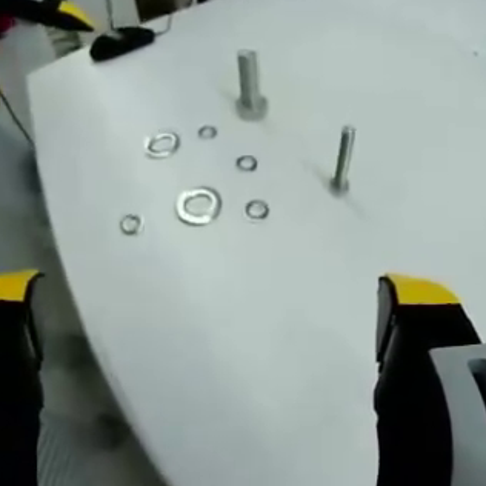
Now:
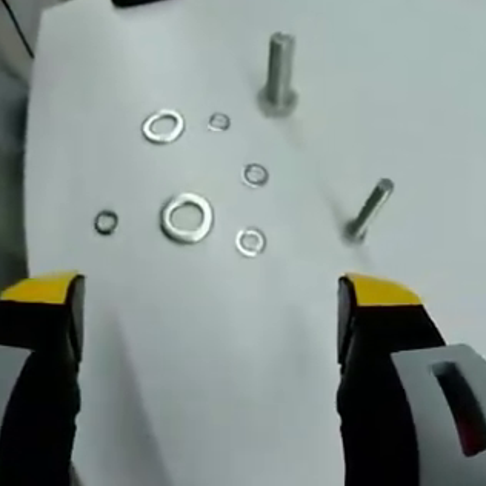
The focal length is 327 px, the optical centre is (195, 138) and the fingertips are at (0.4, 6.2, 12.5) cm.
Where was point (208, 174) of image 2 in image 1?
[207, 171]
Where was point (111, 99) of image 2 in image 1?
[111, 132]
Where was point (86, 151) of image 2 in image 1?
[99, 175]
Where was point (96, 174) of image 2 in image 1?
[111, 191]
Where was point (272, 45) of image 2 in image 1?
[241, 60]
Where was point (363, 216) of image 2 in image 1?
[340, 166]
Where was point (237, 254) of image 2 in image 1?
[247, 223]
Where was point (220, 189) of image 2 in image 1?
[220, 180]
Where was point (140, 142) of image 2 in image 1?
[145, 159]
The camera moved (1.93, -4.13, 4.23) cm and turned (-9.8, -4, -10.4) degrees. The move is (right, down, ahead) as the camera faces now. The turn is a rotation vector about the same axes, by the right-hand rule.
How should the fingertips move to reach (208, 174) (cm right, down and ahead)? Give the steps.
Same point in image 1: (207, 171)
Lens distortion: small
Corrected for the turn = (207, 171) rotated by (9.8, 4, 10.4) degrees = (229, 119)
Disparity in y = 119 - 174 = -55 px
Pixels from centre = 119 - 138 = -19 px
Depth = (focal length * move down - pixels from centre * move ahead) / disparity = (327 * (-4.13) - (-19) * 4.23) / (-55) = (-1350.51 - (-80.37)) / (-55) = -1270.14 / (-55) = 23.1 cm
Right of the camera = (x - centre x) * depth / focal length = (208 - 195) * 23.1 / 327 = 0.9 cm
Down from the camera = (y - centre y) * depth / focal length = (174 - 138) * 23.1 / 327 = 2.5 cm
Offset = (right, down, depth) - fingertips = (0.9, 2.5, 23.1) - (0.4, 6.2, 12.5) = (0.5, -3.7, 10.6) cm
Between the fingers? no
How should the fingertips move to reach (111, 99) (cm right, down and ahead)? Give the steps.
Same point in image 1: (111, 132)
Lens distortion: small
Corrected for the turn = (111, 132) rotated by (9.8, 4, 10.4) degrees = (141, 63)
Disparity in y = 63 - 99 = -36 px
Pixels from centre = 63 - 138 = -75 px
Depth = (focal length * move down - pixels from centre * move ahead) / disparity = (327 * (-4.13) - (-75) * 4.23) / (-36) = (-1350.51 - (-317.25)) / (-36) = -1033.26 / (-36) = 28.7 cm
Right of the camera: about -7.6 cm
Down from the camera: about -3.5 cm
Offset = (right, down, depth) - fingertips = (-7.6, -3.5, 28.7) - (0.4, 6.2, 12.5) = (-8.0, -9.7, 16.2) cm
Between the fingers? no
